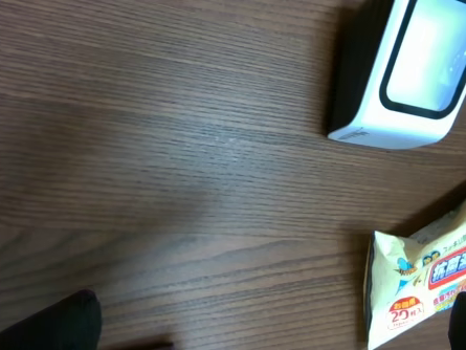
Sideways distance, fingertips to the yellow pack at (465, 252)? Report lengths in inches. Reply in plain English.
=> The lateral offset of the yellow pack at (465, 252) from the gripper fingertips is 7 in right.
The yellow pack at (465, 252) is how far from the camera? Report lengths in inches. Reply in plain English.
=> The estimated depth of the yellow pack at (465, 252) from the camera is 13 in.
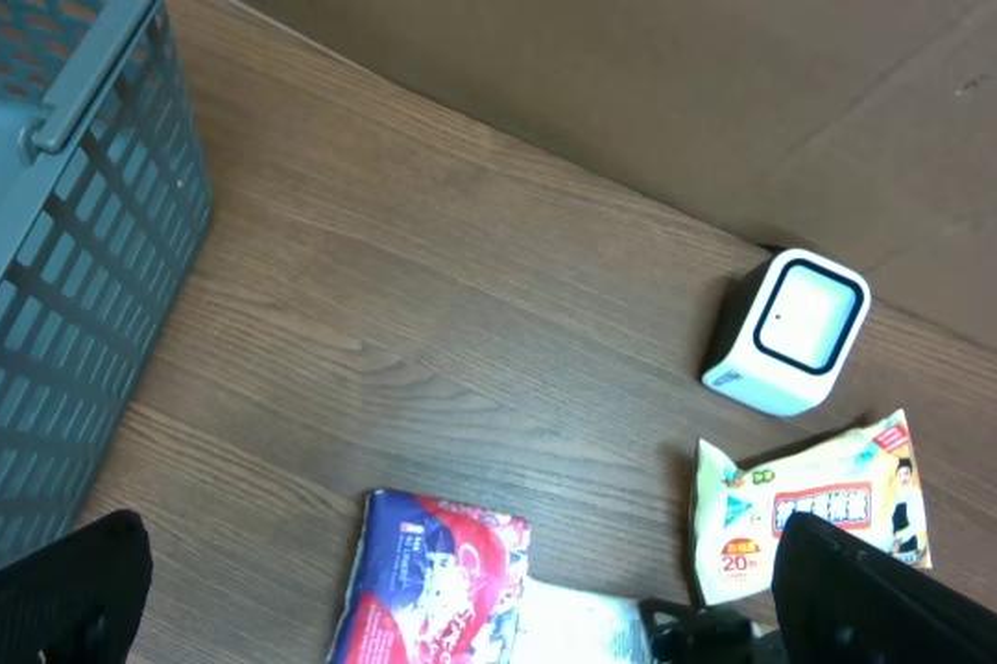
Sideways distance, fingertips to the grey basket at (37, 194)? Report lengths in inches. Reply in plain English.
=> The lateral offset of the grey basket at (37, 194) from the gripper fingertips is 7 in left.
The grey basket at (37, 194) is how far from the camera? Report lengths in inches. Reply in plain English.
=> The estimated depth of the grey basket at (37, 194) from the camera is 10 in.
